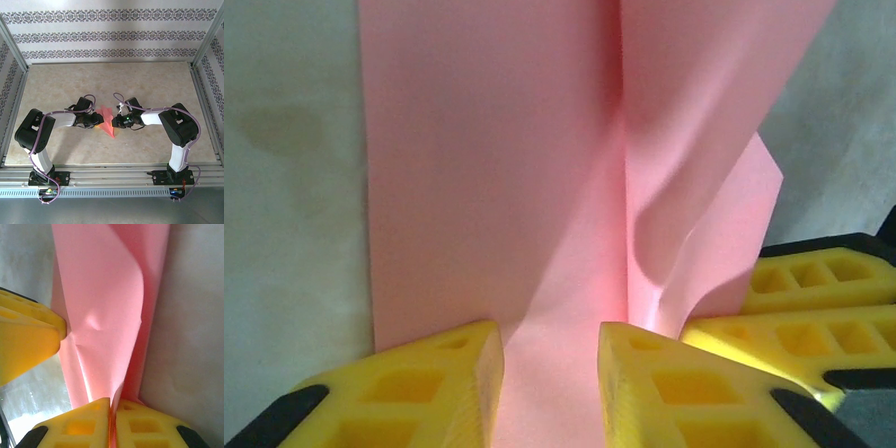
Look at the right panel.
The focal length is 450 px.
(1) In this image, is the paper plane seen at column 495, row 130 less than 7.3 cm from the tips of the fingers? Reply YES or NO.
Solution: YES
